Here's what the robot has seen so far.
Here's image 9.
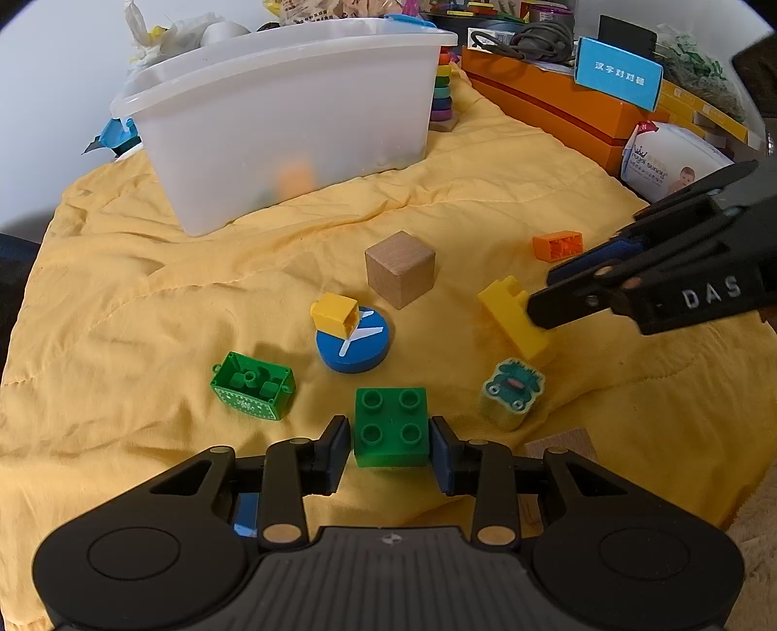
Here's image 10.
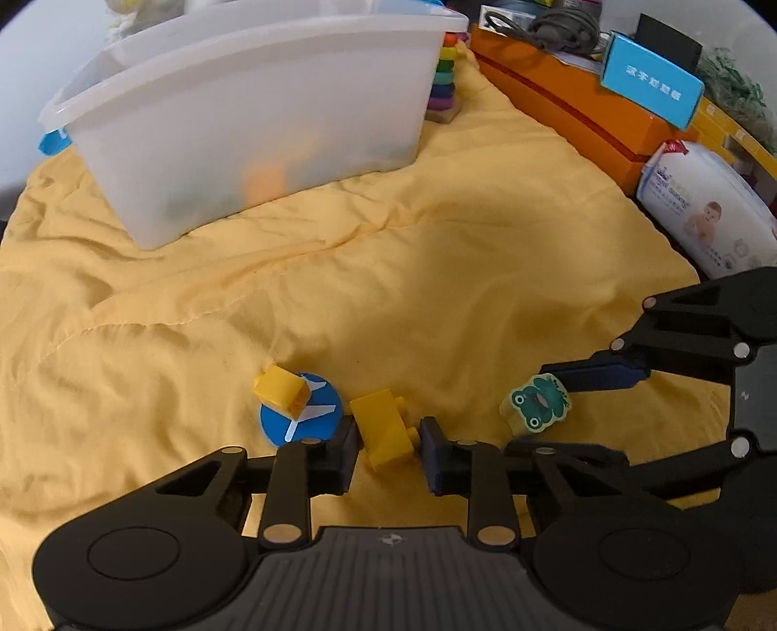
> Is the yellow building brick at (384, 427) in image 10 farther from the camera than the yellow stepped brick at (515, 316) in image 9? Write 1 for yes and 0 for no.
0
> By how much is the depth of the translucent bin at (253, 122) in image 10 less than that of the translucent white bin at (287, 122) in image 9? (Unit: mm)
45 millimeters.
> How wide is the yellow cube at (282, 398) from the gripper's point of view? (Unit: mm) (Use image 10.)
24 millimeters.
